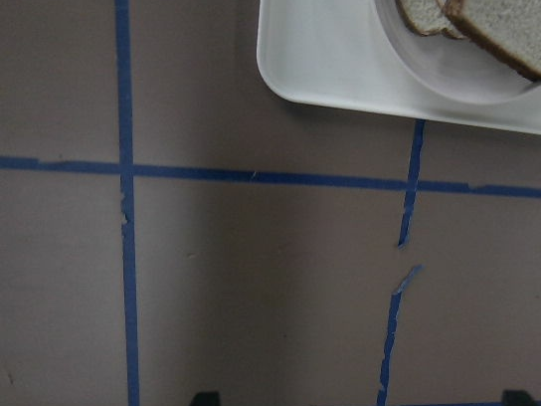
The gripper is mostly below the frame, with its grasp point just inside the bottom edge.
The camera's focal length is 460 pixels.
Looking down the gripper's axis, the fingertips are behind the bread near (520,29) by 8 inches.
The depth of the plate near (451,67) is 15 inches.
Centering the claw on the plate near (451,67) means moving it 4 inches to the right and 7 inches up.
